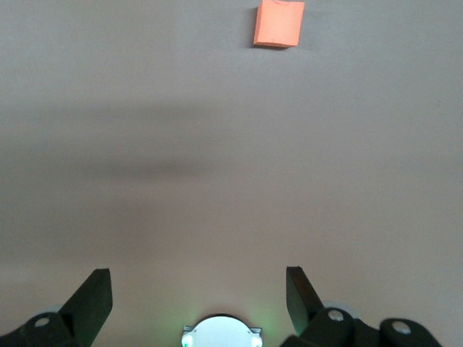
The approach-axis offset between the TCP and the orange block located at (279, 19) is 31 centimeters.
The planar move that aligns the end effector with the orange block located at (279, 19) is 11 centimeters to the right and 24 centimeters up.
